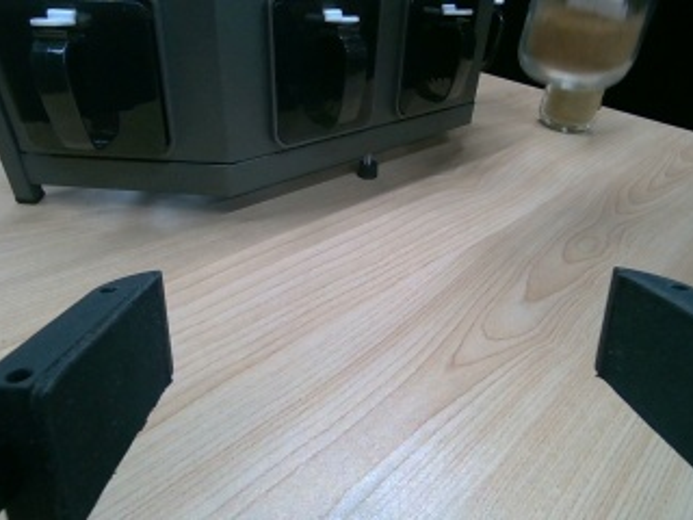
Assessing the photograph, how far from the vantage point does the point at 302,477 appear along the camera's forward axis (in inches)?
5.88

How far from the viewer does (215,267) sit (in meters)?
0.238

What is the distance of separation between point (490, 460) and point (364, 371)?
56 mm

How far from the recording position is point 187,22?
0.694 ft

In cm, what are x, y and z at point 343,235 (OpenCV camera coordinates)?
(-0.2, -1.5, 27.9)

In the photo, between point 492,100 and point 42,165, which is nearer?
point 42,165

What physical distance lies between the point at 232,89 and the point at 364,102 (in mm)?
103

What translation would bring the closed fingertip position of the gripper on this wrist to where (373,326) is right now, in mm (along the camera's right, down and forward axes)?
(6, 22, 100)

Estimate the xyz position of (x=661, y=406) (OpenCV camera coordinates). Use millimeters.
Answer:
(57, 26, 86)

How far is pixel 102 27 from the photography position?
0.205 meters

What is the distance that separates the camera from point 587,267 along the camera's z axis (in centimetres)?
27.7

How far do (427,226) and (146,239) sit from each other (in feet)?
0.547

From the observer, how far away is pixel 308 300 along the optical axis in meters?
0.225

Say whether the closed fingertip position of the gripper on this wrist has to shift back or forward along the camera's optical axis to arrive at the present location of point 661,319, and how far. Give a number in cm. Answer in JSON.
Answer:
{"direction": "back", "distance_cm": 2.9}

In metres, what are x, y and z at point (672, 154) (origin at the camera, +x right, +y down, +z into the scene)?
(0.324, -0.104, 0.474)

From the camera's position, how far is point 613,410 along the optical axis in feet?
0.610

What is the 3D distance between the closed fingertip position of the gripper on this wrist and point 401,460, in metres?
0.075

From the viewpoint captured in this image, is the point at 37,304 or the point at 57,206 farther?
the point at 57,206

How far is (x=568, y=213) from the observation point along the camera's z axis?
0.335 m

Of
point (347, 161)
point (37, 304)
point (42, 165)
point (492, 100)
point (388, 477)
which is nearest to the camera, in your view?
point (388, 477)

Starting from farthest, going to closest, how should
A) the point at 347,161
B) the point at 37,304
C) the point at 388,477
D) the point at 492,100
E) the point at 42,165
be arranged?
the point at 492,100
the point at 347,161
the point at 42,165
the point at 37,304
the point at 388,477

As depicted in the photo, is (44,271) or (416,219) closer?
(44,271)

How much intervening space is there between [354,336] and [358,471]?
2.53 inches

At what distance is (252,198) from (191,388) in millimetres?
158

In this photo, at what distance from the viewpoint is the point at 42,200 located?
0.276m

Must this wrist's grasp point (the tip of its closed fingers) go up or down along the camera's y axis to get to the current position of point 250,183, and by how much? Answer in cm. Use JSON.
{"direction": "up", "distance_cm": 5.1}

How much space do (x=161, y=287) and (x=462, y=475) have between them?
0.119 m
